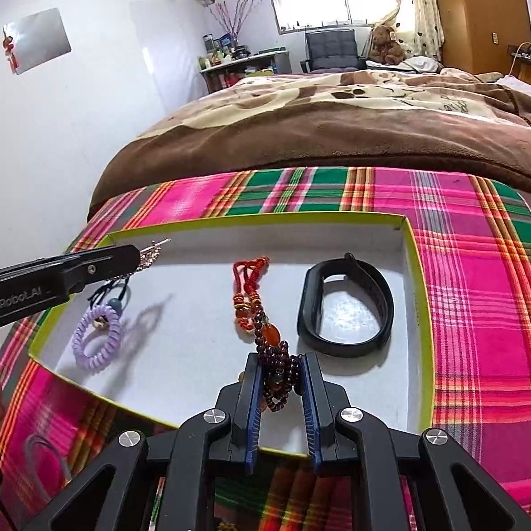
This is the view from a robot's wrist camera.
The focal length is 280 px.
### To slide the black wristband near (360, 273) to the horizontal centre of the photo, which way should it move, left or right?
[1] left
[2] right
[1] left

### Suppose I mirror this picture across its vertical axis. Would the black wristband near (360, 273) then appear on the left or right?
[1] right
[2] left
[2] left

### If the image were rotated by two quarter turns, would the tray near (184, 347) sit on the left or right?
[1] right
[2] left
[1] right

